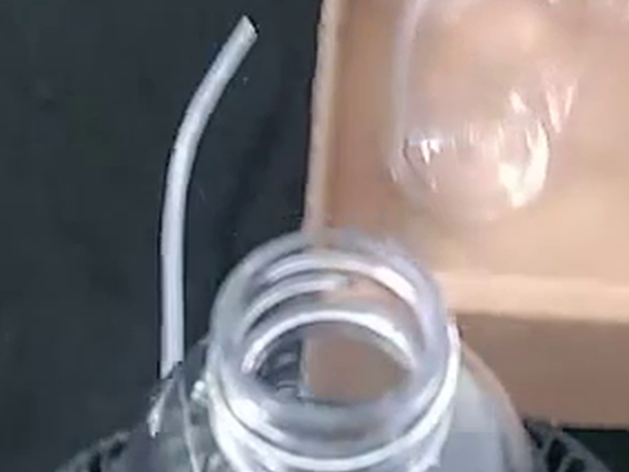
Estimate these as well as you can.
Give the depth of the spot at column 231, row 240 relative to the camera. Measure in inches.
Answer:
~8.3 inches
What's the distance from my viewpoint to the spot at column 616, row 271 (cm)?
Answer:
~20.9 centimeters
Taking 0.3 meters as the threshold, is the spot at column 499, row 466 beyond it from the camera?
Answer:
no
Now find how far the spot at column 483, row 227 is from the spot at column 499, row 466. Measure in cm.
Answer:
~11.2 centimeters
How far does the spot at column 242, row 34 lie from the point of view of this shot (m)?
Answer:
~0.236 meters
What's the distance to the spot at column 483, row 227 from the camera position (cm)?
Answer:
~21.4 centimeters
